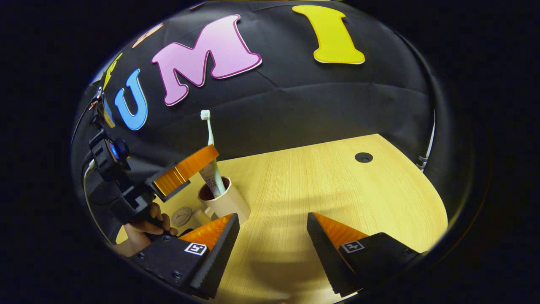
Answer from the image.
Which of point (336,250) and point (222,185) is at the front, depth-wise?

Point (336,250).

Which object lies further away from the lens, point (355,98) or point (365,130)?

Point (365,130).

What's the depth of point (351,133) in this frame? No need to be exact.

40cm.

